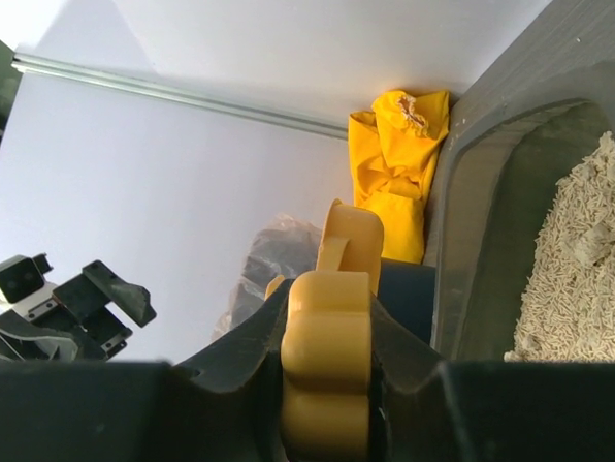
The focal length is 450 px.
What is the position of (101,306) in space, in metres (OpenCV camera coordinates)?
(-0.234, 0.086, 0.522)

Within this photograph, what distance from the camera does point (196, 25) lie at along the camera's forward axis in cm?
74.6

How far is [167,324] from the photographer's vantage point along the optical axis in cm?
101.0

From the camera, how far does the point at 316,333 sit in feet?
0.266

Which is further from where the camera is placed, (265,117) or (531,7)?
(265,117)

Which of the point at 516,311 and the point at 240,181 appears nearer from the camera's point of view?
the point at 516,311

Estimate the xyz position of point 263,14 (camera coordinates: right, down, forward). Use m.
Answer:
(-0.064, -0.322, 0.669)

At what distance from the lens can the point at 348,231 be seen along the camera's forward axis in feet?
0.695

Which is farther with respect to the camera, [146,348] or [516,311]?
[146,348]

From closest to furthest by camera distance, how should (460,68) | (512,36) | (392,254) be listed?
(512,36) < (460,68) < (392,254)

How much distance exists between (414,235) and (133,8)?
59.5 centimetres

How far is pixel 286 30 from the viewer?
27.40 inches

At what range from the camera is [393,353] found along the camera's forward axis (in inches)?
3.33

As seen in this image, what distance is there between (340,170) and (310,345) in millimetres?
991

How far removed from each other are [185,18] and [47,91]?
509 mm

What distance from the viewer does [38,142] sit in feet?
3.406

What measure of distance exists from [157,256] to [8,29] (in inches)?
21.28

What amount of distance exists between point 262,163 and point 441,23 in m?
0.556

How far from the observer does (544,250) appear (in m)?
0.336

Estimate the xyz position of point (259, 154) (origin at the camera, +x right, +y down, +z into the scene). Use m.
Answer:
(-0.110, -0.178, 1.051)

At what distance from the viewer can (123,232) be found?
102.6 cm

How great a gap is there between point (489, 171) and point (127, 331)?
42.8 cm

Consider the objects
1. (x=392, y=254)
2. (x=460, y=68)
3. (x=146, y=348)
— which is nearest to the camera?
(x=460, y=68)
